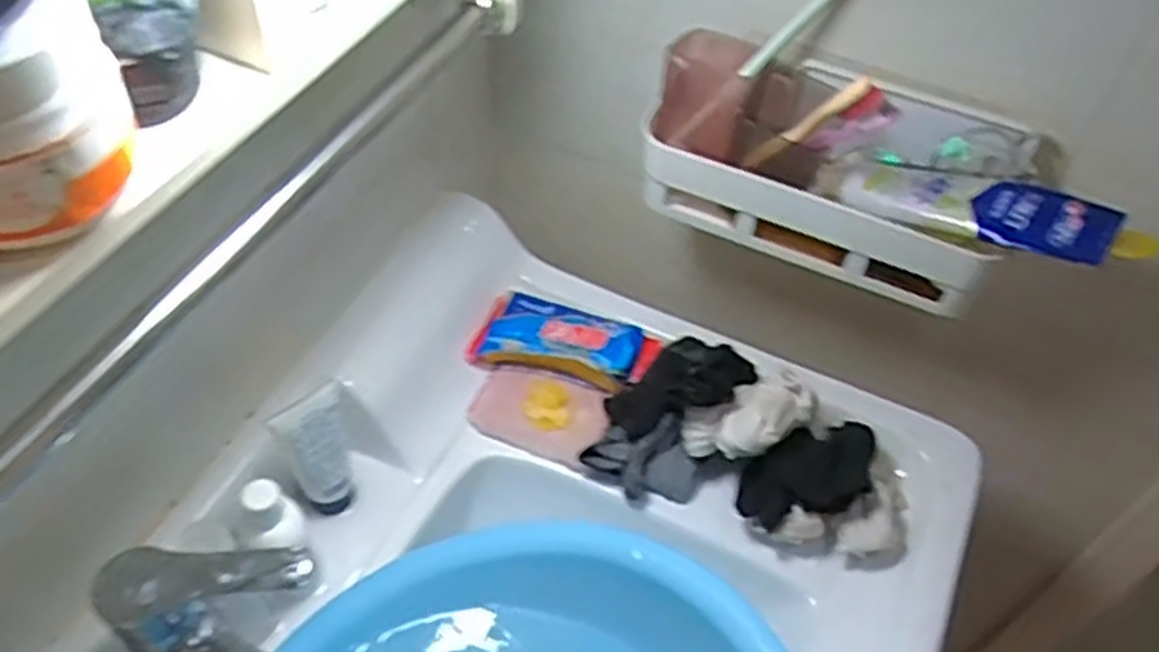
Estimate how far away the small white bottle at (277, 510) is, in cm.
57.1
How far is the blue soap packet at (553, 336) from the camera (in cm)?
74.3
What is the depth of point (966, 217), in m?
0.567
